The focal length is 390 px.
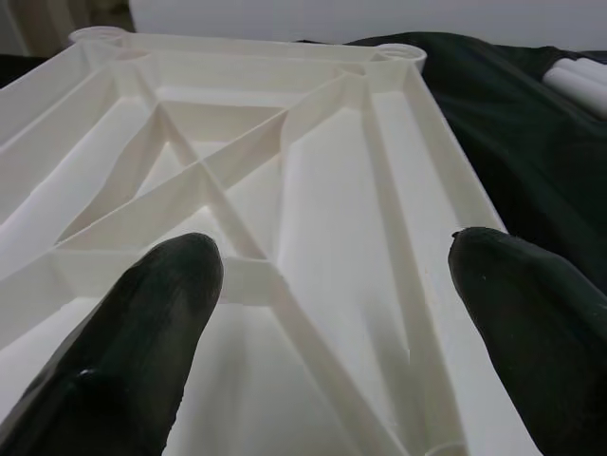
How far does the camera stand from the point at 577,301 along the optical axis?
6.2 cm

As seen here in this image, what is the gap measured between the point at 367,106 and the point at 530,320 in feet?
0.874

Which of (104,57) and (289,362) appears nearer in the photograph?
(289,362)

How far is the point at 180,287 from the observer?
0.246 feet

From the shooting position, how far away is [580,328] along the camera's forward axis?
6.0 centimetres

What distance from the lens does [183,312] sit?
0.245ft

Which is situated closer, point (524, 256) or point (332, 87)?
point (524, 256)

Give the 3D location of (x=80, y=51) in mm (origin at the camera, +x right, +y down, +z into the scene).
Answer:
(-192, -147, 319)

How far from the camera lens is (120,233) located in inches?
6.78

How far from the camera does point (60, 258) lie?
155 mm

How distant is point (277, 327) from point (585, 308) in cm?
12.5

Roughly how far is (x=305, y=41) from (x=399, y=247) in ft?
1.174

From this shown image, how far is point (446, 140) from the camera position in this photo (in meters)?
0.228

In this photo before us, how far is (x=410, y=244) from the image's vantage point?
0.601ft

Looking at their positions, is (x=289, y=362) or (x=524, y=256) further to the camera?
(x=289, y=362)

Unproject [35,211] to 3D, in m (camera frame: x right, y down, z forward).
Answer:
(-0.149, -0.008, 0.206)

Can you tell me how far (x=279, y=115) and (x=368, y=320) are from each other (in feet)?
0.456

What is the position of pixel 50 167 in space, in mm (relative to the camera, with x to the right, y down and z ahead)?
(-158, -36, 232)

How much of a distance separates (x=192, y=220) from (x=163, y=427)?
144 mm

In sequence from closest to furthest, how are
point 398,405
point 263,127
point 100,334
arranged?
1. point 100,334
2. point 398,405
3. point 263,127

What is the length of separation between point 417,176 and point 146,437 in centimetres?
19.8

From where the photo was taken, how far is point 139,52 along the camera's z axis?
12.48 inches

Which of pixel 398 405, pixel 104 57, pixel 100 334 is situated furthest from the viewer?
pixel 104 57
